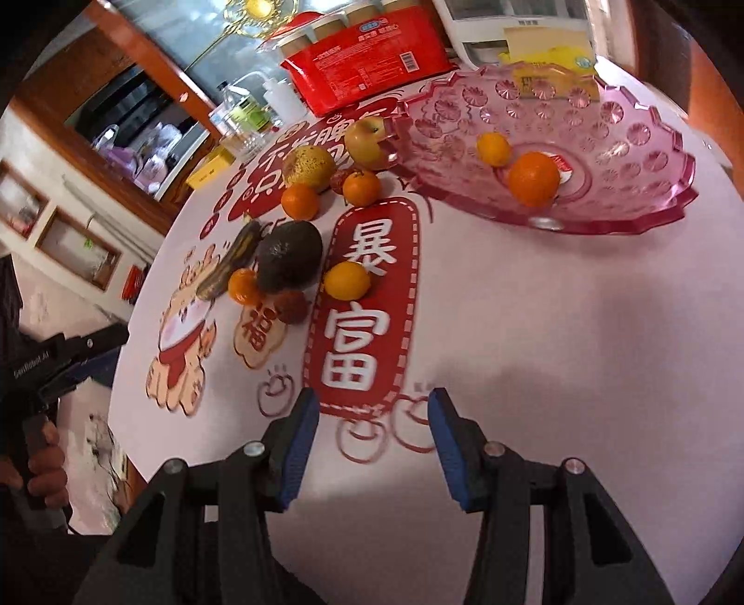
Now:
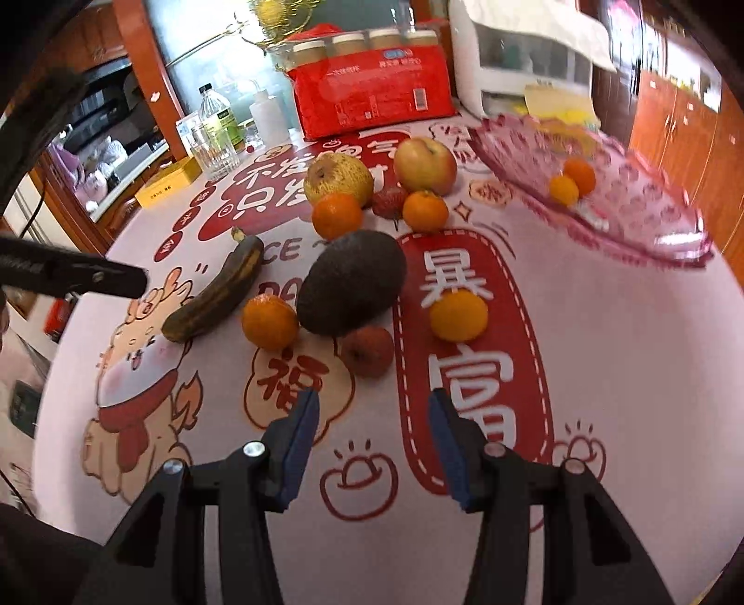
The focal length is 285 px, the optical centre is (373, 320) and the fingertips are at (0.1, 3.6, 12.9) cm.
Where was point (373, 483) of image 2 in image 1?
[282, 393]
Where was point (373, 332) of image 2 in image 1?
[288, 294]
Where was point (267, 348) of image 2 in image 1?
[248, 303]
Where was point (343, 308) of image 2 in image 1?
[280, 278]
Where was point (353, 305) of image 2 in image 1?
[287, 276]
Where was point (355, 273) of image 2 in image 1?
[277, 256]
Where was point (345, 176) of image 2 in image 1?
[303, 168]
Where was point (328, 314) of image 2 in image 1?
[270, 283]
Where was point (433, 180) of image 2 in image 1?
[370, 159]
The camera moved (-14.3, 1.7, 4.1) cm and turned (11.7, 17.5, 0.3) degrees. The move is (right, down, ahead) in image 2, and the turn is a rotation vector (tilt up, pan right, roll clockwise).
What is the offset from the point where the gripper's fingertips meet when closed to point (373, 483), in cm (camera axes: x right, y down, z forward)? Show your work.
In image 1: (282, 393)
Lens distortion: large, but it mostly cancels out here
With the camera's turn undone = (282, 393) rotated by (-11.7, -17.5, -0.3) degrees = (158, 480)
Parallax in x = 158 − 373 = -215 px
Pixels from centre = 158 − 373 = -215 px
Depth = (focal length × move right − pixels from centre × move ahead) ÷ parallax = (285 × (-14.3) − (-215) × 4.1) ÷ (-215) = (-4075.5 − (-881.5)) ÷ (-215) = -3194 ÷ (-215) = 14.9 cm
Right of the camera ≈ 0.0 cm
Down from the camera ≈ 9.7 cm
From the fingertips = (right, down, depth) − fingertips = (0.0, 9.7, 14.9) − (0.1, 3.6, 12.9) = (-0.1, 6.1, 2.0) cm
Between the fingers? no
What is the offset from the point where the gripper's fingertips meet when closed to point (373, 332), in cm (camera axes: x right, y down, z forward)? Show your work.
In image 1: (288, 294)
Lens distortion: small
With the camera's turn undone = (288, 294) rotated by (-11.7, -17.5, -0.3) degrees = (179, 354)
Parallax in x = 179 − 373 = -194 px
Pixels from centre = 179 − 373 = -194 px
Depth = (focal length × move right − pixels from centre × move ahead) ÷ parallax = (285 × (-14.3) − (-194) × 4.1) ÷ (-194) = (-4075.5 − (-795.4)) ÷ (-194) = -3280.1 ÷ (-194) = 16.9 cm
Right of the camera = (x − centre x) × depth ÷ focal length = (373 − 373) × 16.9 ÷ 285 = 0.0 cm
Down from the camera = (y − centre y) × depth ÷ focal length = (332 − 320) × 16.9 ÷ 285 = 0.7 cm
From the fingertips = (right, down, depth) − fingertips = (0.0, 0.7, 16.9) − (0.1, 3.6, 12.9) = (-0.1, -2.9, 4.0) cm
Between the fingers? no
